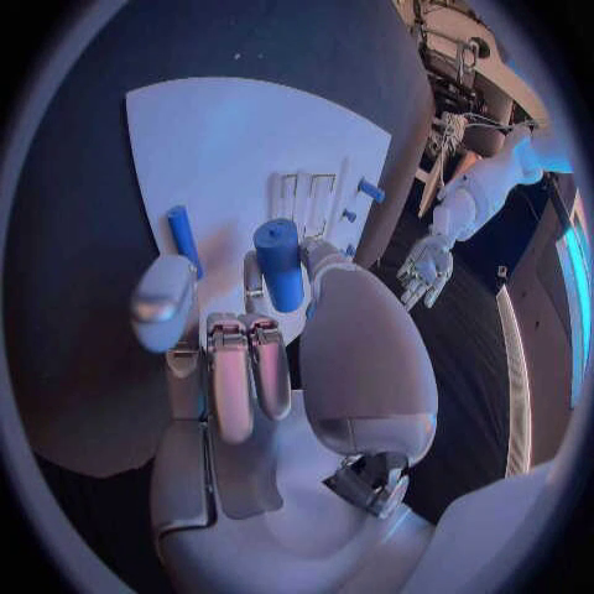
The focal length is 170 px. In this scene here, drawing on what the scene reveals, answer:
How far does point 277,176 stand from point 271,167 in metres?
0.010

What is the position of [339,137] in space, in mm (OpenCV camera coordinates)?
(58, -158, 168)

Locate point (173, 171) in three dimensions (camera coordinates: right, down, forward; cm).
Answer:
(-8.2, -6.8, 8.4)

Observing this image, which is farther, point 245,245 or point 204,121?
point 245,245

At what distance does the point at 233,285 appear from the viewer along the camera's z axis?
180mm

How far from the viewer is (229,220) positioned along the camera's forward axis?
137 millimetres

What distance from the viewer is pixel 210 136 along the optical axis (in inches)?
3.52

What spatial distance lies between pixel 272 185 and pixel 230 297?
10.9 centimetres

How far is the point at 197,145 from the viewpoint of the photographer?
0.086 meters

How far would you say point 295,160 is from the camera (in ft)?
0.489

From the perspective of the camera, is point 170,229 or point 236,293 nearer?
point 170,229

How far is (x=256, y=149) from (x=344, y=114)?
12.6 cm

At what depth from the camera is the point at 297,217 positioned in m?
0.177

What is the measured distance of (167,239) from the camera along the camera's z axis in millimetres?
104

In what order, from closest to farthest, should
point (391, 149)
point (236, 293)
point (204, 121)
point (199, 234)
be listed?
point (204, 121), point (199, 234), point (236, 293), point (391, 149)

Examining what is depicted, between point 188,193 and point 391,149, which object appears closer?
point 188,193

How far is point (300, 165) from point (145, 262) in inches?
6.43

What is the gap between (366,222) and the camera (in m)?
0.369

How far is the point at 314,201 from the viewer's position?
178mm

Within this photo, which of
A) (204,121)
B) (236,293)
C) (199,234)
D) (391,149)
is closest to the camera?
(204,121)

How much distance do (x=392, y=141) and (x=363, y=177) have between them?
0.423ft

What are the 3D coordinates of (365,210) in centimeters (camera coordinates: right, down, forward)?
(15.6, -14.7, 32.4)

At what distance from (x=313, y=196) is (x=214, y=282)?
0.130m
